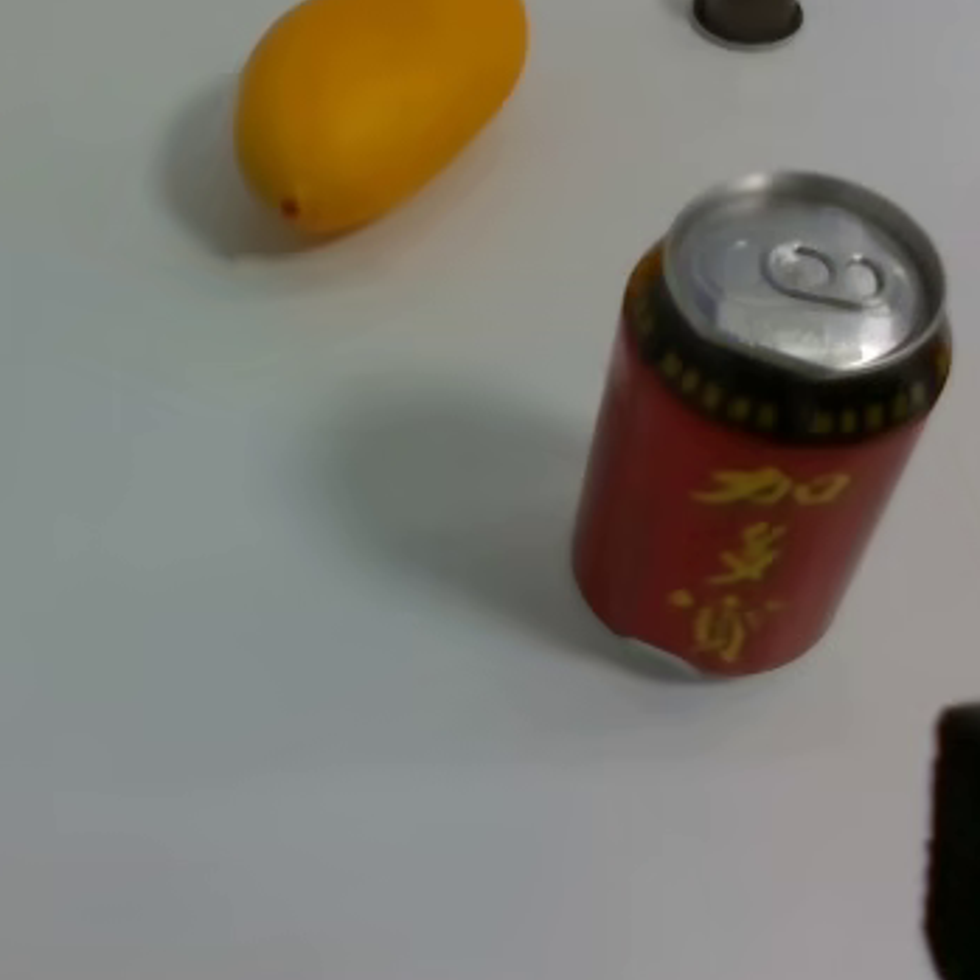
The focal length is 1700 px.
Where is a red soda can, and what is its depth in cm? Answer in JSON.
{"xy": [762, 433], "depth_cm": 33.6}
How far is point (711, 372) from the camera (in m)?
0.336
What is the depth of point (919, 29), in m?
0.565
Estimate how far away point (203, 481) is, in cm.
45.3
